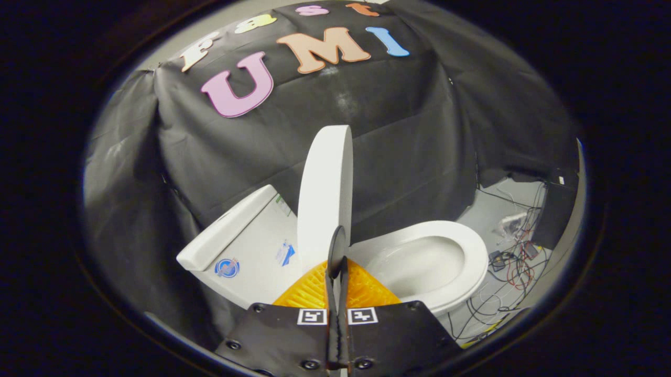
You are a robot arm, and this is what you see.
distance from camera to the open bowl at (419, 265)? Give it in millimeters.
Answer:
375 millimeters
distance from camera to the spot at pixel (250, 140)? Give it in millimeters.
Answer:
560 millimeters
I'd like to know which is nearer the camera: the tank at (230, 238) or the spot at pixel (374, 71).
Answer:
The tank at (230, 238)
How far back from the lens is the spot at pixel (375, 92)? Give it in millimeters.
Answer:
593 millimeters
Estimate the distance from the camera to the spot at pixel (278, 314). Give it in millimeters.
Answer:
58 millimeters
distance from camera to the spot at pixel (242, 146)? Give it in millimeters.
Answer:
560 millimeters
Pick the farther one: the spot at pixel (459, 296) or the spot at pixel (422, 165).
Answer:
The spot at pixel (422, 165)
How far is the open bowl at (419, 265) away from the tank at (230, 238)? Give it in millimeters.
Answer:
437 millimeters
